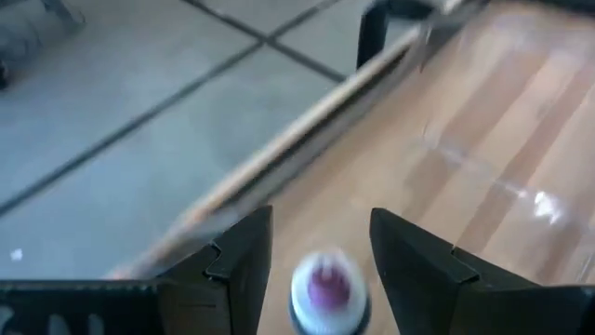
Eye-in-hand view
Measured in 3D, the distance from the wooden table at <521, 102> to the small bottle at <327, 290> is 28.0 cm.
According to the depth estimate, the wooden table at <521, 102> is 27.7 cm from the camera.
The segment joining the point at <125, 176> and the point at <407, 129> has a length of 141.5 cm.
